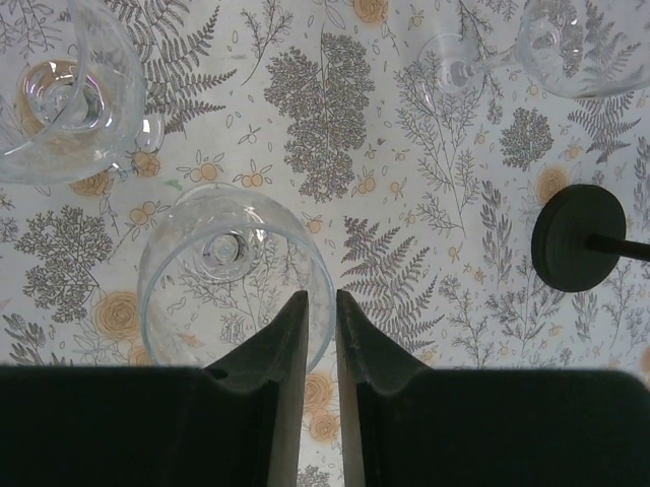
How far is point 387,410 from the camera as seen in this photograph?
0.044 m

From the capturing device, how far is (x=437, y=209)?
1.204 feet

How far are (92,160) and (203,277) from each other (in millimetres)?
114

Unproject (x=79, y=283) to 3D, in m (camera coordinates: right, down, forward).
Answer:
(-0.180, 0.026, 0.290)

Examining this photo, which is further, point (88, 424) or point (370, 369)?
point (370, 369)

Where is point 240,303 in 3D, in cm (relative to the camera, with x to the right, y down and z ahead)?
(-7.0, 4.6, 32.7)

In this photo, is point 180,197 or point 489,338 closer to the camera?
point 180,197

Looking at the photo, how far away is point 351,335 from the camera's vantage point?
0.320 ft

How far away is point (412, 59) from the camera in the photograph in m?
0.333

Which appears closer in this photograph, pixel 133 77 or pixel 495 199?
pixel 133 77

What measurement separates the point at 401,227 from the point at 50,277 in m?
0.279

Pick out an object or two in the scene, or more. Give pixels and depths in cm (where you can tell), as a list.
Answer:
- microphone stand [580, 239]: 40.4 cm
- wine glass [203, 303]

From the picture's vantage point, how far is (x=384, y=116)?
0.335 metres

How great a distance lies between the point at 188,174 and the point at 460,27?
26.0 cm

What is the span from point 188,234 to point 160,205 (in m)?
0.029

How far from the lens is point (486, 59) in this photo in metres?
0.352

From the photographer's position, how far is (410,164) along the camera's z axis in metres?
0.350

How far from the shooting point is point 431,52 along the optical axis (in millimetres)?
334
